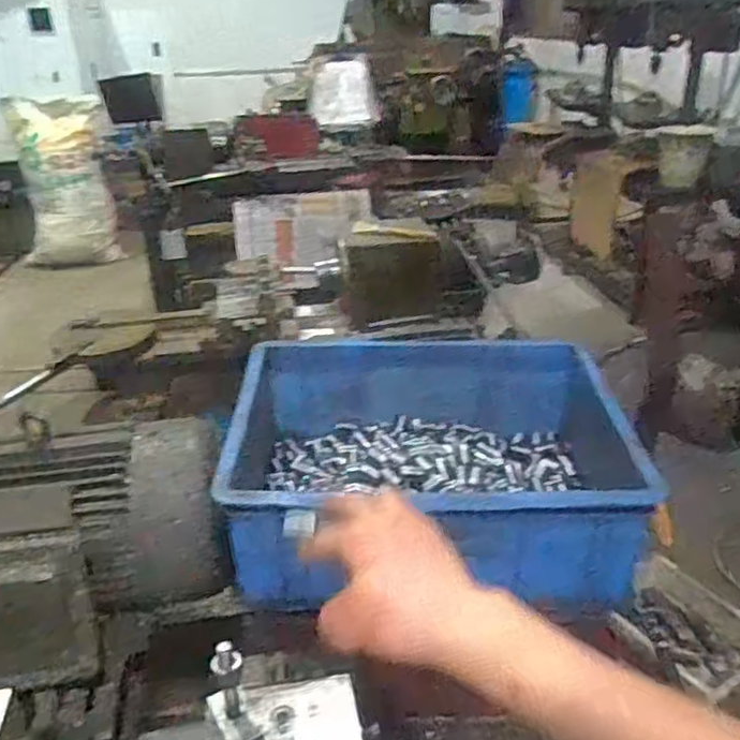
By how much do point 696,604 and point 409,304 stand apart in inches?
28.88

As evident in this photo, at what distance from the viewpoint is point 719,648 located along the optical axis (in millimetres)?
859

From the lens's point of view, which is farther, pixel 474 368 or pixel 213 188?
pixel 213 188

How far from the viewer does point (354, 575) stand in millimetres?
415

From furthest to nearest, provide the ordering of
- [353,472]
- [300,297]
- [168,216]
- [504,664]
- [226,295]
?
[168,216] → [300,297] → [226,295] → [353,472] → [504,664]

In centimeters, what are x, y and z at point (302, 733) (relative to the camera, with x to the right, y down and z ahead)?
(-5.1, 27.4, 54.3)

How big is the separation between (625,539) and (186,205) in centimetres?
249.2

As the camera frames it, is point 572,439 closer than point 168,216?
Yes

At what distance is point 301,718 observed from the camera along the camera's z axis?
553mm

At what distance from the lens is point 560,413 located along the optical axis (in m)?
0.90

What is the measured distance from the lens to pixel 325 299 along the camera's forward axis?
1.49 meters

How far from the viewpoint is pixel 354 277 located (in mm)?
1357

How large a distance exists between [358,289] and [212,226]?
1685 mm

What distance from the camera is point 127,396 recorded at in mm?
1367

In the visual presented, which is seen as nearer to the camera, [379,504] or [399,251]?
[379,504]

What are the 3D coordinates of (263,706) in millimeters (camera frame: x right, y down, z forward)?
(-83, 263, 561)

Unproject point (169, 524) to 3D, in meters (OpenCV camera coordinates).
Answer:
(-0.198, 0.154, 0.707)

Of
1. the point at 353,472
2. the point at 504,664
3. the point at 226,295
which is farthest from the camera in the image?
the point at 226,295

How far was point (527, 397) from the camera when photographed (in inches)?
35.62

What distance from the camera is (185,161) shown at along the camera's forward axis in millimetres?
2753

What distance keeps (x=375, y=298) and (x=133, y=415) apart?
0.52 meters

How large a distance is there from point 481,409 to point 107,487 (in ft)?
1.52

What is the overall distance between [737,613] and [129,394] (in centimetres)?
106.5
